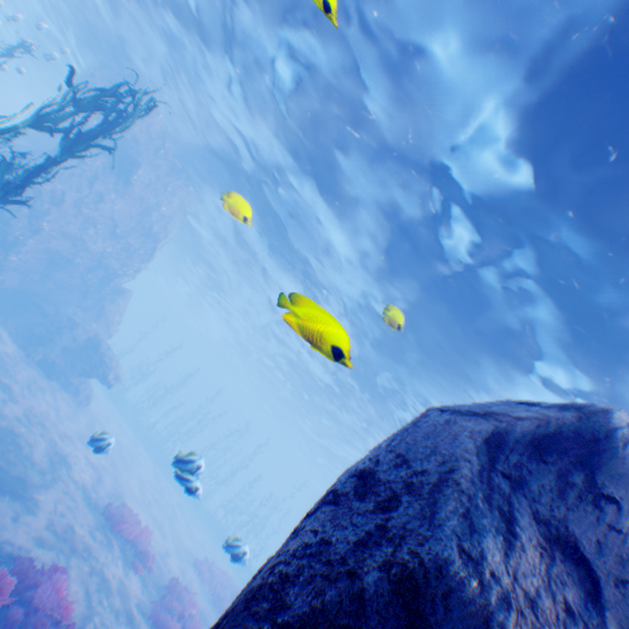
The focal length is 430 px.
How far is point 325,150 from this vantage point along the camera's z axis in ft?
47.5

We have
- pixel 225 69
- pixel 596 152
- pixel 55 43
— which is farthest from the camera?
pixel 55 43

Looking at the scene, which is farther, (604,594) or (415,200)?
(415,200)

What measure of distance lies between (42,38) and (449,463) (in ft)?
145

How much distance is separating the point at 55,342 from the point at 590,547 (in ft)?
78.6

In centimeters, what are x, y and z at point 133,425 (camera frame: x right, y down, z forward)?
(-1605, 965, 3877)

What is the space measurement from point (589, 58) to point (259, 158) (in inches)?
530

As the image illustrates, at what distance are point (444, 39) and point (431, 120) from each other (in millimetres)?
1919

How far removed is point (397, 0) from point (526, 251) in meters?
6.71

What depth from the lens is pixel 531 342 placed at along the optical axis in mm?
12942

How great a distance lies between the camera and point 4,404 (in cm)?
1400

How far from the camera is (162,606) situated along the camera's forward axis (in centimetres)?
1405

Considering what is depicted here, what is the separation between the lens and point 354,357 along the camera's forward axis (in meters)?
24.4

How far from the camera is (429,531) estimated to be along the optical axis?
97.8 inches

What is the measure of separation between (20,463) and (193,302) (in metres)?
43.3

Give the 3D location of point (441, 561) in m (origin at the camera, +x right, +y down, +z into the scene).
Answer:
(0.65, 1.25, 2.33)

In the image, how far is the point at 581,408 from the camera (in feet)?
10.6

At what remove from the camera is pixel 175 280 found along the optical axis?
182ft

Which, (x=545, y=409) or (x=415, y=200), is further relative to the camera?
(x=415, y=200)

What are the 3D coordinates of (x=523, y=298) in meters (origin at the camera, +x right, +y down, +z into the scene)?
(5.82, -0.50, 12.03)

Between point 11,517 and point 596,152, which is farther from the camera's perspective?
point 11,517

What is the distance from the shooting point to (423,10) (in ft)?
28.8

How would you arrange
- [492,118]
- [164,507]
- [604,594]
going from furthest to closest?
[164,507] → [492,118] → [604,594]
